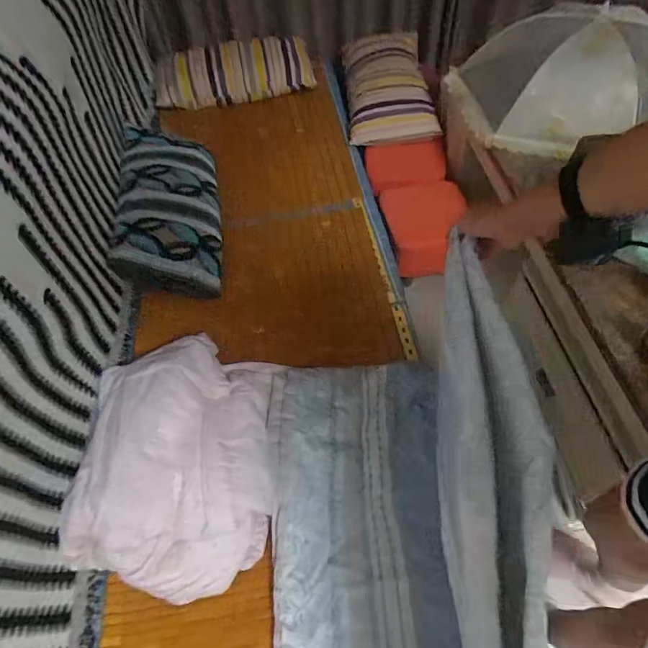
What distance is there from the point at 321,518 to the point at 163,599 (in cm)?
30.6

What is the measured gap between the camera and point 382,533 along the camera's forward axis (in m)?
0.861

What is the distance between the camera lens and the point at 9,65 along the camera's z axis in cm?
83.3

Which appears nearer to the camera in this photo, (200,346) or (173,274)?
(200,346)

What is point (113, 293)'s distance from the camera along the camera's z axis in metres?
1.074

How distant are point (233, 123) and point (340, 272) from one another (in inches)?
31.52

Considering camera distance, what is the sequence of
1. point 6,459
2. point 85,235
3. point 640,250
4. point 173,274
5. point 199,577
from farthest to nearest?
point 173,274 → point 85,235 → point 640,250 → point 199,577 → point 6,459

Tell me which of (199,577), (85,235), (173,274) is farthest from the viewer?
(173,274)

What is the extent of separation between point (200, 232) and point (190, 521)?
732mm

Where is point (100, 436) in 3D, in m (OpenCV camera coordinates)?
(-0.411, 0.207, 0.811)

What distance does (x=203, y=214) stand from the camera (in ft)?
4.026

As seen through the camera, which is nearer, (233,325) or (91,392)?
(91,392)

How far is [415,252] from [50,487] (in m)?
1.069

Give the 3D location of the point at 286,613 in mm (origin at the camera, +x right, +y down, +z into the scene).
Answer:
(-64, 491, 749)

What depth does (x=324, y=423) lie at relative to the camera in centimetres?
94.0

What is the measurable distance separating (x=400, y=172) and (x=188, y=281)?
3.106ft

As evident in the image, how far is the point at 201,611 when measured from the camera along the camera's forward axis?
31.25 inches

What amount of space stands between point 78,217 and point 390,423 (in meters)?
0.831

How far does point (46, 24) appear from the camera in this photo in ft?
3.301

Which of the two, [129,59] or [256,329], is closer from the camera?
[256,329]

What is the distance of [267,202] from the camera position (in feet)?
5.746

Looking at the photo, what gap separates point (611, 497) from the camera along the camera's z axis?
69.0cm

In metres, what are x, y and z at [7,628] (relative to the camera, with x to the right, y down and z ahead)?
(-0.457, 0.440, 0.637)
